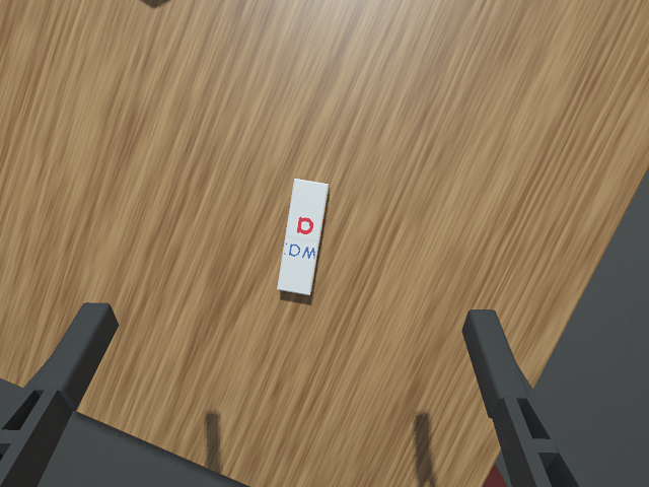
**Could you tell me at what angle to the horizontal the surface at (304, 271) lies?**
approximately 0°

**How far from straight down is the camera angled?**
approximately 7°

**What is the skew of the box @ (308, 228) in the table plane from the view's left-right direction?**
approximately 80°

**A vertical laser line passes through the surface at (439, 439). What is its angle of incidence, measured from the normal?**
approximately 0°

